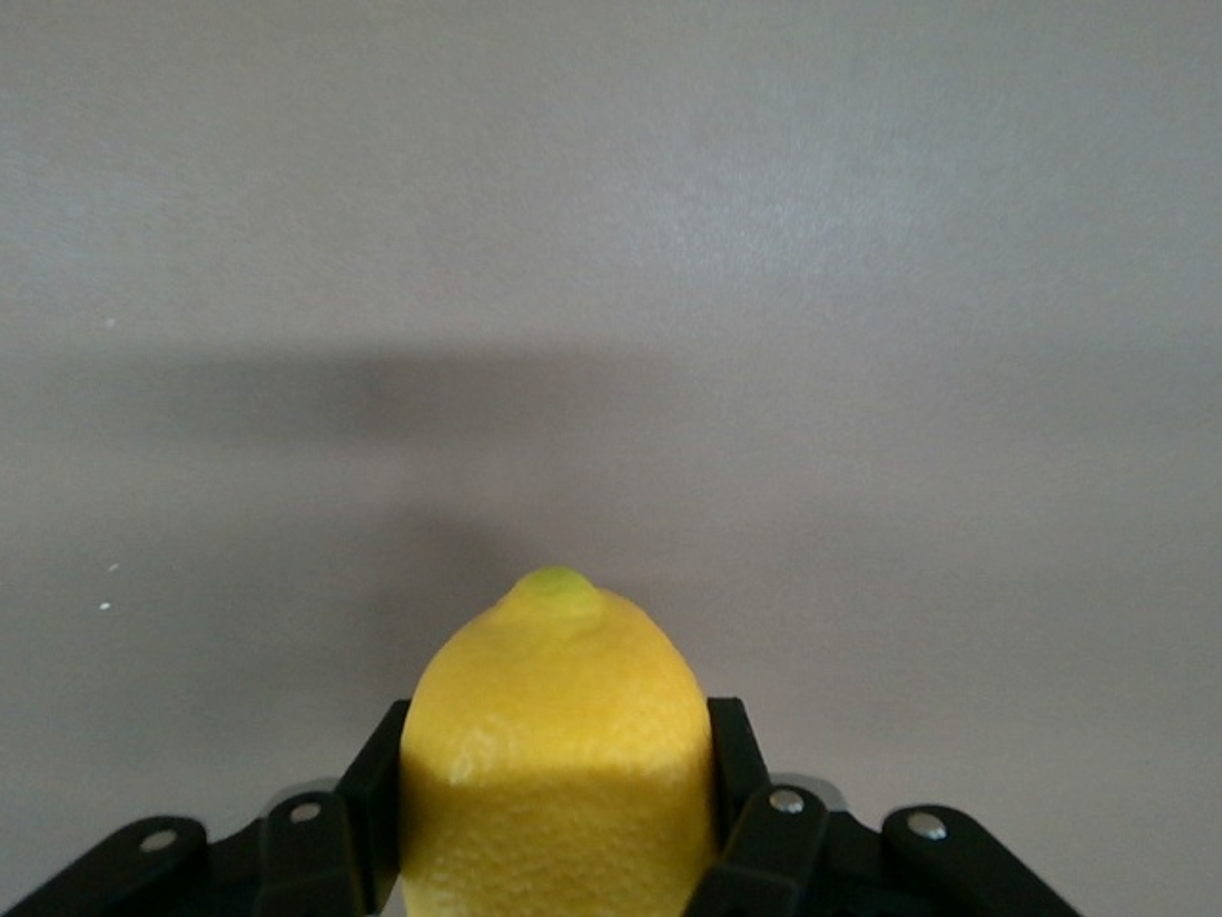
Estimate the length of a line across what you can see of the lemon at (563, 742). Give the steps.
Physical size ≈ 5.6 cm
Edges: (401, 742), (709, 742)
Apparent size = 709 − 401 = 308 px
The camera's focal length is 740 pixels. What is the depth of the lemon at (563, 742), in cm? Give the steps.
Depth = focal length × physical size ÷ apparent size = 740 × 5.6 ÷ 308 = 13.5 cm
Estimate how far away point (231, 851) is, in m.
0.110
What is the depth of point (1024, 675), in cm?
26.5
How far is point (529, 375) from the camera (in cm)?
24.0
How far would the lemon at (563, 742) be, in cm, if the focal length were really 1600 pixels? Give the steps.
Depth = focal length × physical size ÷ apparent size = 1600 × 5.6 ÷ 308 = 29.1 cm
